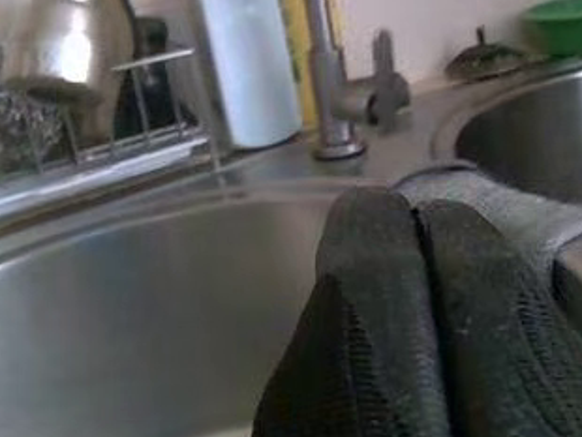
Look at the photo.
Query: What's the depth to the grey cloth seen at [509, 205] in inches?
Result: About 14.3 inches.
Query: Depth reading at the point at [532, 404] in inches?
Result: About 2.4 inches.
Query: Which sits further from the lens, the point at [121, 394] or the point at [496, 256]?
Result: The point at [121, 394].
